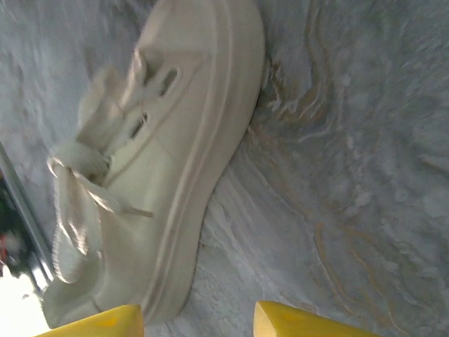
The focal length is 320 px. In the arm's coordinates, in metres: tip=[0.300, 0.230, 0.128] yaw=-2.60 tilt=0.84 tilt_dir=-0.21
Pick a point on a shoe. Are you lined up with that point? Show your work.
Shoe: pixel (138, 172)
Going straight down, the gripper lands at: (325, 271)
Error right in the picture: about -0.083 m
Error up in the picture: about 0.059 m
Picture right, in the arm's axes = (cos(yaw), sin(yaw)) = (cos(-2.60), sin(-2.60)) = (-0.857, -0.516)
Picture up, in the arm's axes = (-sin(yaw), cos(yaw)) = (0.516, -0.857)
Move = error right * picture right + error up * picture up = -0.083 * (-0.857, -0.516) + 0.059 * (0.516, -0.857) = (0.102, -0.008) m
New position = tip + move = (0.300, 0.230) + (0.102, -0.008) = (0.402, 0.222) m
Distance to move = sqrt(0.102^2 + (-0.008)^2) = 0.102 m
Lined up (within 0.02 m)? 0.102 >= 0.02, so no
